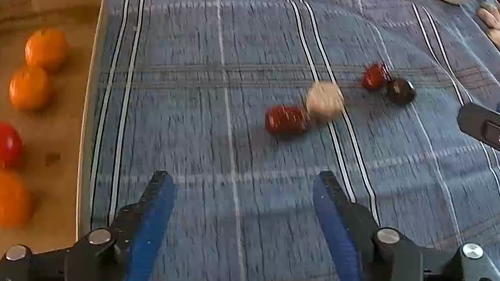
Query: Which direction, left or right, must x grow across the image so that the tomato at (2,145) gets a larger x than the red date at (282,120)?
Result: left
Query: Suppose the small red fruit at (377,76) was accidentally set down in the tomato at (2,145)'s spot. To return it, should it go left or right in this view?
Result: right
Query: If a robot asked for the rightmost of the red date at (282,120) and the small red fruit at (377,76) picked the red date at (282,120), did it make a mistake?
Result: yes
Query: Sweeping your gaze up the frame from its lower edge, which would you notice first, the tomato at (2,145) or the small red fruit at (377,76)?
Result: the tomato
